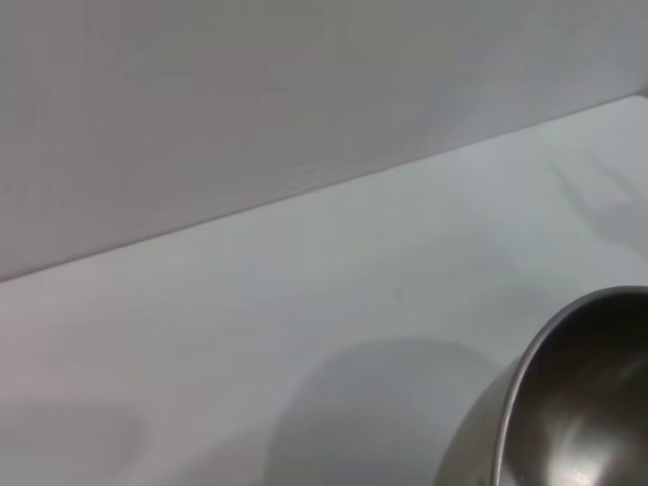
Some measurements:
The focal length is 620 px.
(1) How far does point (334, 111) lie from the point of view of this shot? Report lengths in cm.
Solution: 41.1 cm from the camera.
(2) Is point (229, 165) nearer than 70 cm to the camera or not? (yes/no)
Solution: Yes
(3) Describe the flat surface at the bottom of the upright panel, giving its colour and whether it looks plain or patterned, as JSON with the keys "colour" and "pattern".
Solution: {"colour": "white", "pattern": "plain"}
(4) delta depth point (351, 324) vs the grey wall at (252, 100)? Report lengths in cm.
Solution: Just about 5.6 cm.
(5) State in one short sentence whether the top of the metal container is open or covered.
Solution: The top of the metal container is open.
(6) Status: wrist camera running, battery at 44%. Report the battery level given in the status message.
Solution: 44%
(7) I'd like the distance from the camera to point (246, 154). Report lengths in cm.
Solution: Estimated at 39.2 cm.
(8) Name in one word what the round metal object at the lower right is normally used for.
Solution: Holding
